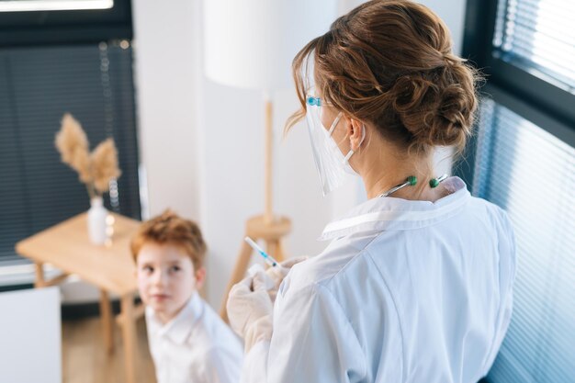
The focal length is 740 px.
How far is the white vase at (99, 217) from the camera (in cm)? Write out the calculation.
Edge pixels: (99, 196), (95, 244)
True size: about 18.9 cm
Apparent size = sqrt((99 - 95)^2 + (244 - 196)^2) = 48 px
Distance from the camera = focal length * true size / apparent size = 740 * 18.9 / 48 = 291.4 cm
